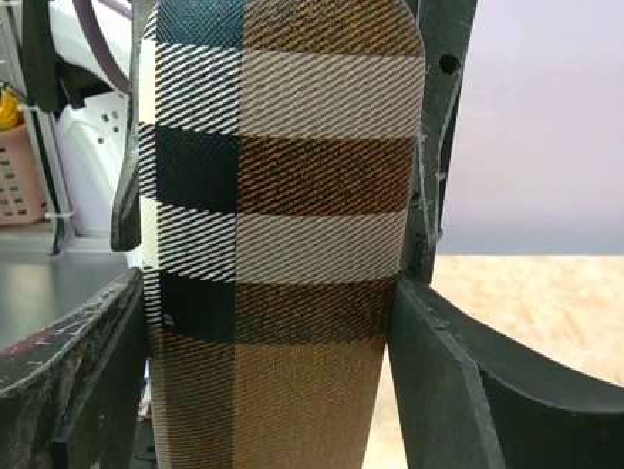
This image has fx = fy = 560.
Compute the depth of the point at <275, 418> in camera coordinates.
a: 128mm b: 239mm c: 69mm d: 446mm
a
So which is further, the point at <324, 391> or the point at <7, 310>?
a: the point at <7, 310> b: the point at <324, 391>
a
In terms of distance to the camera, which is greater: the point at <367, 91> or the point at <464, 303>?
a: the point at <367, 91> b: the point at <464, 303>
b
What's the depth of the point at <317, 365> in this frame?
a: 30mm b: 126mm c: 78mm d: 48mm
b
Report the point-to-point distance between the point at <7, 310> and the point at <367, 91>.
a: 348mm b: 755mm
b
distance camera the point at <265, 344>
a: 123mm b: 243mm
a
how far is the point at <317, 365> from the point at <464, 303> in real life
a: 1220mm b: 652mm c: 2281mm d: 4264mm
b
